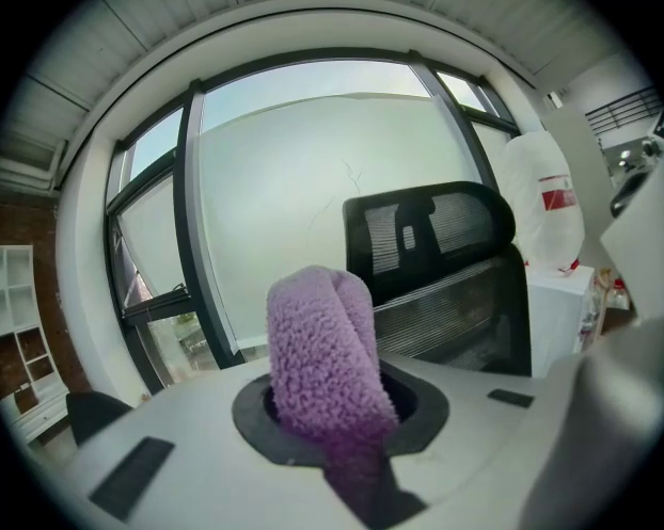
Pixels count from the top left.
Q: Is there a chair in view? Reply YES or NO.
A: YES
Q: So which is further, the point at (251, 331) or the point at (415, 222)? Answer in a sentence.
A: Given the point at (251, 331) and the point at (415, 222), the farther one from the lens is the point at (251, 331).
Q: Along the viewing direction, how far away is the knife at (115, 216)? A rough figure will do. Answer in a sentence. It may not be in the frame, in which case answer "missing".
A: missing
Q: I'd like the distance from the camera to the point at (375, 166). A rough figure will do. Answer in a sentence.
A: The distance from the camera to the point at (375, 166) comes out to 728 mm.
